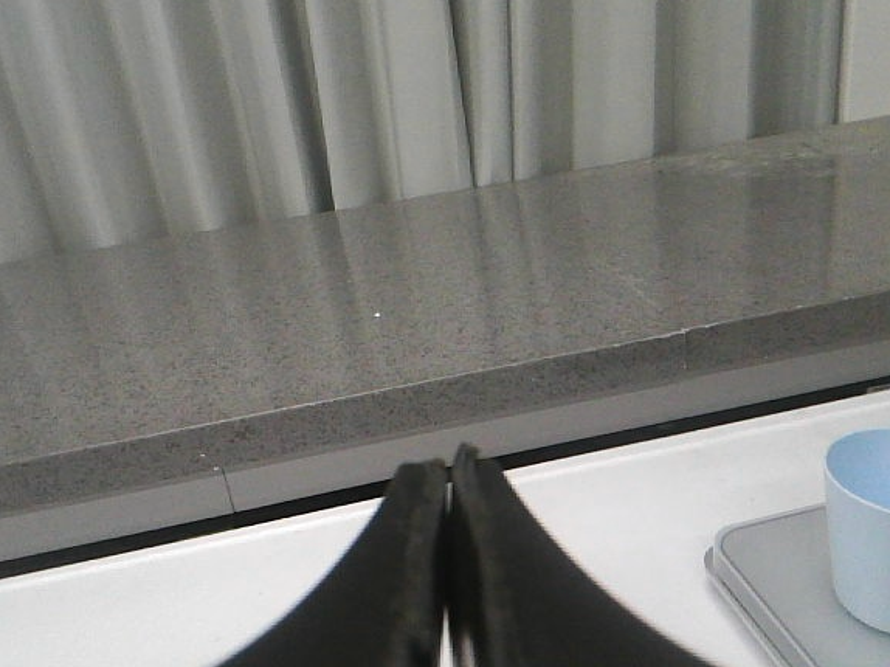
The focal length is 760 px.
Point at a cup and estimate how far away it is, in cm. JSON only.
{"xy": [881, 470], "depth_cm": 40.7}
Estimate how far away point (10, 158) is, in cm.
105.9
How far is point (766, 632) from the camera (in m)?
0.411
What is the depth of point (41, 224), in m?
1.106
